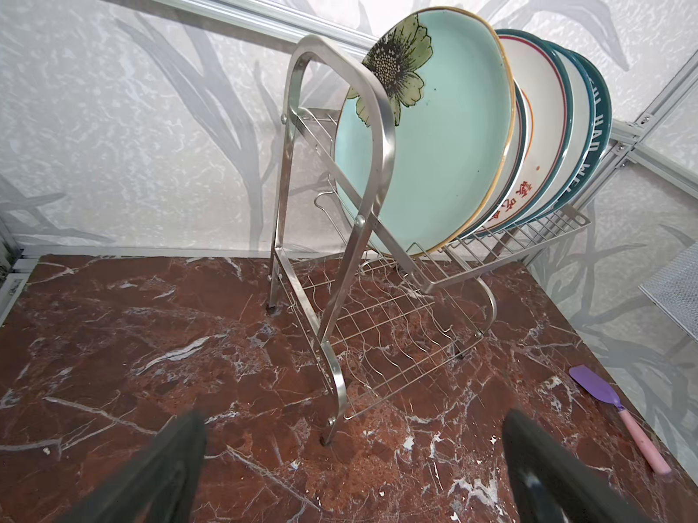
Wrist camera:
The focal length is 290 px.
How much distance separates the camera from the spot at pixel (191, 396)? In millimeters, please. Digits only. 413
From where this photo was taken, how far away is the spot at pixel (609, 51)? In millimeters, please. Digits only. 527
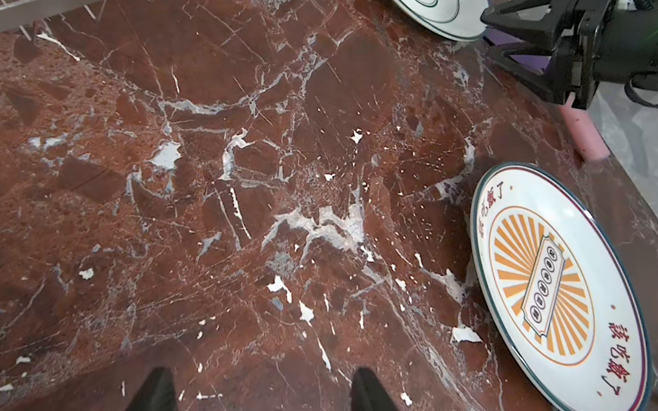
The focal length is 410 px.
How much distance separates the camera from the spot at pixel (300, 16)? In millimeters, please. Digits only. 354
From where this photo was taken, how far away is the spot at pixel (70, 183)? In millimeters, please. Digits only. 204
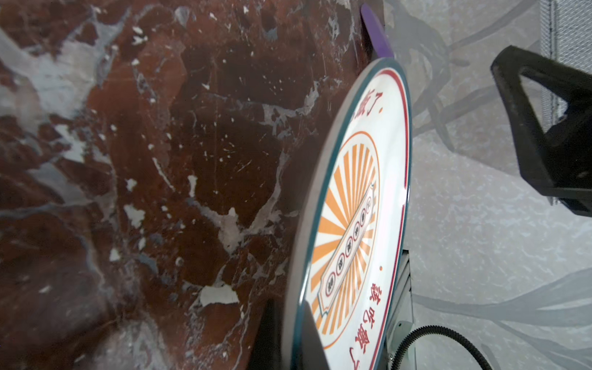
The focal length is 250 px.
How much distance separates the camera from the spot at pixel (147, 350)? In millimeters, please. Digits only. 106
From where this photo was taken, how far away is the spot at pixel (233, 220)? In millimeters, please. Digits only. 144
